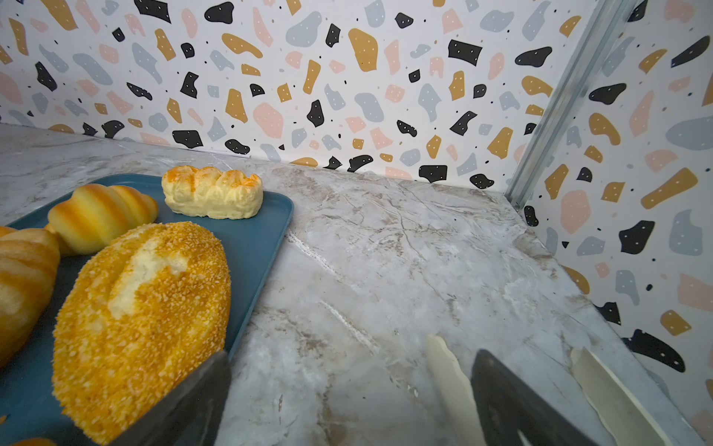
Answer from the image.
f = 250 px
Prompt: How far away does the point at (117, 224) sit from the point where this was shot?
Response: Roughly 0.247 meters.

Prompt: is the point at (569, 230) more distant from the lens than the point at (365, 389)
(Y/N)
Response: Y.

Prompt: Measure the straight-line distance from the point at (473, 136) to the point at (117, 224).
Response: Roughly 0.517 meters.

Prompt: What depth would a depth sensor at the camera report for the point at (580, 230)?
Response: Roughly 0.367 meters.

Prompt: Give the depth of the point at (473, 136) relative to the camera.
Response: Roughly 0.450 meters.

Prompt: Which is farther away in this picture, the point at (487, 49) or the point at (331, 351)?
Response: The point at (487, 49).

